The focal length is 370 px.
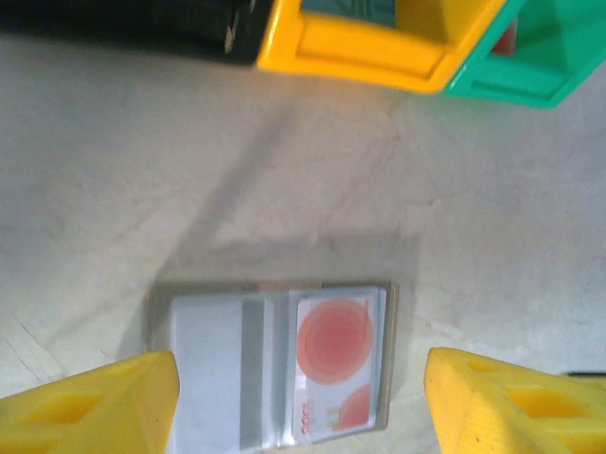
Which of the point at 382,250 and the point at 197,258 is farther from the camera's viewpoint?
the point at 382,250

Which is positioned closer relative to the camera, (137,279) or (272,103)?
(137,279)

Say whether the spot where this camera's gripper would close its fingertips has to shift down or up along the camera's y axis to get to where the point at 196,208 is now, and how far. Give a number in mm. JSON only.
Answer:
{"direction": "up", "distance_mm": 46}

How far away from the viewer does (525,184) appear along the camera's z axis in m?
0.321

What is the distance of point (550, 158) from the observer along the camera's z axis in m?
0.336

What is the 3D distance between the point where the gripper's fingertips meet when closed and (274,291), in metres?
0.121

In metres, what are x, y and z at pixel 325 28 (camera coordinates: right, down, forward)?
(0.013, -0.094, 0.174)

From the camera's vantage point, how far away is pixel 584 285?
0.374 metres

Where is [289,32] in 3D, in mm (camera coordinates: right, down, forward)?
(-4, -88, 167)

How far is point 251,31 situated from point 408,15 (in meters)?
0.123

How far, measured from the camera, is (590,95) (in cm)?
35.9

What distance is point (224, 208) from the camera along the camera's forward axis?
20.4 centimetres

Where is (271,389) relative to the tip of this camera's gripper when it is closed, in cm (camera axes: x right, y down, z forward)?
(-1.6, 5.8, 12.1)

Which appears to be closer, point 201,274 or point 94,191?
point 94,191

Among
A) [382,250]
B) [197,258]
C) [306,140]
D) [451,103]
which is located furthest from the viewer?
[451,103]

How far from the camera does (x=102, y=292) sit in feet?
0.590

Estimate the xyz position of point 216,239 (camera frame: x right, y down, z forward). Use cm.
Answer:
(-4.4, 0.6, 20.4)

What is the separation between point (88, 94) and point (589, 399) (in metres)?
0.206

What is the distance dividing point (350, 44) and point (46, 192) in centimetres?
16.1

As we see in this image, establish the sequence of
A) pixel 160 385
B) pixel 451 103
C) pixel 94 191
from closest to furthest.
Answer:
pixel 160 385, pixel 94 191, pixel 451 103

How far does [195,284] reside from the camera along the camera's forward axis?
200 mm

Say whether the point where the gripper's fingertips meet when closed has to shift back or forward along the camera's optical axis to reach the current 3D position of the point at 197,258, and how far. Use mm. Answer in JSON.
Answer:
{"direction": "forward", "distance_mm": 106}

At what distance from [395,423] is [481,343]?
0.332ft

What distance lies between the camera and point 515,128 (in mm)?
311

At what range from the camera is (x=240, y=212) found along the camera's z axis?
20.9cm

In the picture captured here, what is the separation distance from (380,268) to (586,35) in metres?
0.215

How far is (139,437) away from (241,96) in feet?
0.573
